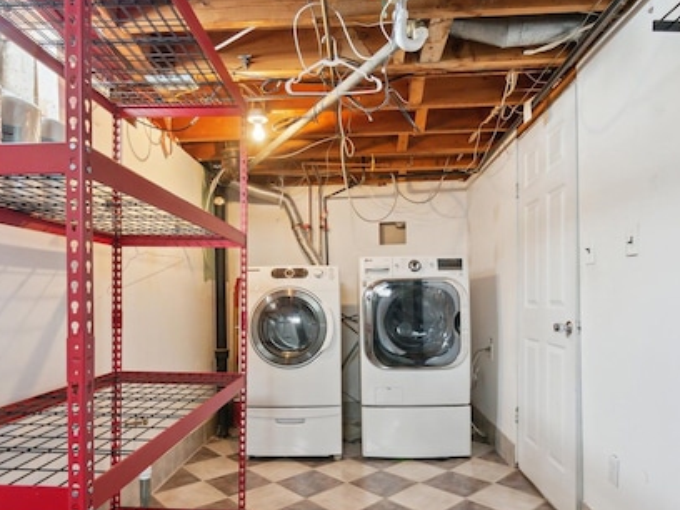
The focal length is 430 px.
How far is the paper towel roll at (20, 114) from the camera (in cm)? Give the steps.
Opposite edges: (8, 93), (8, 143)
Real span ≈ 11.6 cm
Span in pixels = 143 - 93 = 50 px
Distance = focal length * real span / span in pixels = 430 * 11.6 / 50 = 99.8 cm
